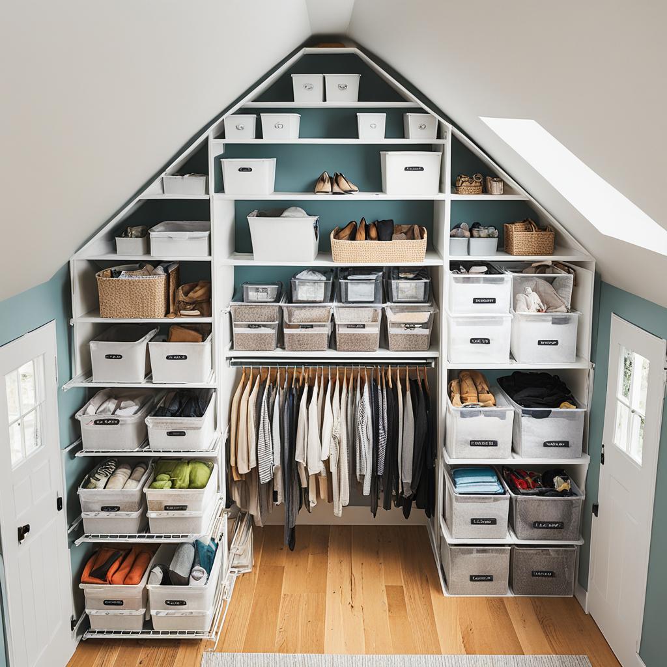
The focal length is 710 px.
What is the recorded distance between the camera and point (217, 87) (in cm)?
303

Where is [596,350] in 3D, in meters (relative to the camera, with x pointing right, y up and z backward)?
(1.40, -0.09, -3.77)

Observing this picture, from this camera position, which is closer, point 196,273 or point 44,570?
point 44,570

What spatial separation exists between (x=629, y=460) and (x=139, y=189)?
8.88ft

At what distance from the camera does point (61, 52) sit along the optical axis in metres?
1.52

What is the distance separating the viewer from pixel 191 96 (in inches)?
108

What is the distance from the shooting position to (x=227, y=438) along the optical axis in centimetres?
418

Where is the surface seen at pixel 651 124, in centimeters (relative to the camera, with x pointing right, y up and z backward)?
(74, 49, -166)

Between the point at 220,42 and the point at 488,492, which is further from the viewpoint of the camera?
the point at 488,492

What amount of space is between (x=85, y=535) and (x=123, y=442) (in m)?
0.50

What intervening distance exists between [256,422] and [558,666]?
199cm

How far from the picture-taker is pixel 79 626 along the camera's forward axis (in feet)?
11.9

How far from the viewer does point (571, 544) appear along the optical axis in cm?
391

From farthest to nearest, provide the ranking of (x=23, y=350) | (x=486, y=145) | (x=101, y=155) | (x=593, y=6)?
(x=486, y=145) > (x=23, y=350) > (x=101, y=155) > (x=593, y=6)

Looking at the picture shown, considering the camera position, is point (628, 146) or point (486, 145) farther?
point (486, 145)

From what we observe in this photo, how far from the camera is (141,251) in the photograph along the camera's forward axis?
378 centimetres

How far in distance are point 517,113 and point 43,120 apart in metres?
1.52

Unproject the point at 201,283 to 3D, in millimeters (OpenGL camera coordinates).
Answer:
(-733, 281, -3939)

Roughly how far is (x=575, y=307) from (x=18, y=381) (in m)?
2.84

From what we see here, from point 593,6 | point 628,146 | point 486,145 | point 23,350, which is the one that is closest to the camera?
point 593,6

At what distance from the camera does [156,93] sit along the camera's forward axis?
2262mm

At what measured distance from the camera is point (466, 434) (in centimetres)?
386

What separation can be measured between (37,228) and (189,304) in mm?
1348
